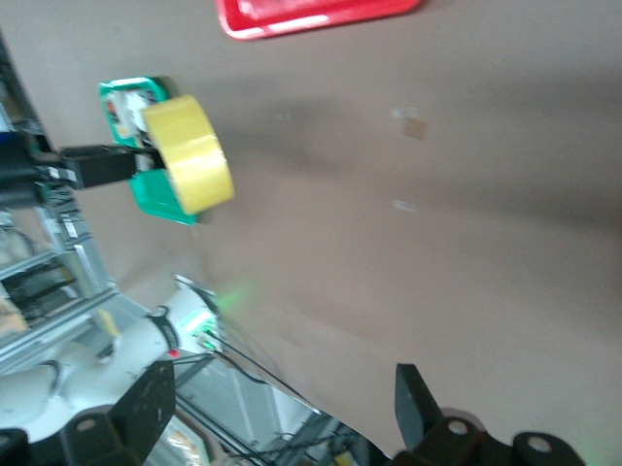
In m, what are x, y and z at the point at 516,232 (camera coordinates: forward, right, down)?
(0.458, 0.249, -0.002)

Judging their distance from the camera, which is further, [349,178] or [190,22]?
[190,22]

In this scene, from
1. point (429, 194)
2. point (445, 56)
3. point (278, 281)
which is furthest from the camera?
point (278, 281)

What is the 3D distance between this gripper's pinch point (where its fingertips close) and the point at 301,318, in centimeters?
67.3

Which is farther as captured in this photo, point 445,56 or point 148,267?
point 148,267

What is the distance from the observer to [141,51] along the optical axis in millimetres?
767

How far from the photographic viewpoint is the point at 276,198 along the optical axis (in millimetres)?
705

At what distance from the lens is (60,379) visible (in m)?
0.862

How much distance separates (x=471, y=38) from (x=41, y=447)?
46.8 cm

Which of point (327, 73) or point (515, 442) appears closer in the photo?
point (515, 442)

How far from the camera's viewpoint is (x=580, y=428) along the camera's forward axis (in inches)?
20.41

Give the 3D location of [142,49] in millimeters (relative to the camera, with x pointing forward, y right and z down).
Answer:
(761, -349, -377)

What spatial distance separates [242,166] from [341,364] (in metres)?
0.463

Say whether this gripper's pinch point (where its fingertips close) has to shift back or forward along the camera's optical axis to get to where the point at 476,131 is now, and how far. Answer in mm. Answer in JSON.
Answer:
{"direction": "forward", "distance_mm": 273}

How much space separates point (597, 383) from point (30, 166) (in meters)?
0.734

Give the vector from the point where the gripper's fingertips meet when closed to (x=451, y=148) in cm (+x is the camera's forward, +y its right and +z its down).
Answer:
(30.0, 18.1, -16.7)

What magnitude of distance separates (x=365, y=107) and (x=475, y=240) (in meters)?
0.231

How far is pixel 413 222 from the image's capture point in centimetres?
54.3

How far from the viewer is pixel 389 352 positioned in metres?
0.696

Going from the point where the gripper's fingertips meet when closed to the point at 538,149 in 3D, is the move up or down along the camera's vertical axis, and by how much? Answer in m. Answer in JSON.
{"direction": "up", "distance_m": 0.152}

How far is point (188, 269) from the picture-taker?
1.072 m

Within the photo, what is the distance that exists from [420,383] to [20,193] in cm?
48.2

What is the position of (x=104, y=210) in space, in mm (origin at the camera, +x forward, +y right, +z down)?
(1286, -719, -84)

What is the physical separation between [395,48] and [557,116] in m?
0.197

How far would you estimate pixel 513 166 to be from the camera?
42.8 centimetres

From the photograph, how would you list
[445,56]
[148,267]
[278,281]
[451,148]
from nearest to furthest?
1. [445,56]
2. [451,148]
3. [278,281]
4. [148,267]

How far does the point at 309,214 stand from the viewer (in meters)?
0.668
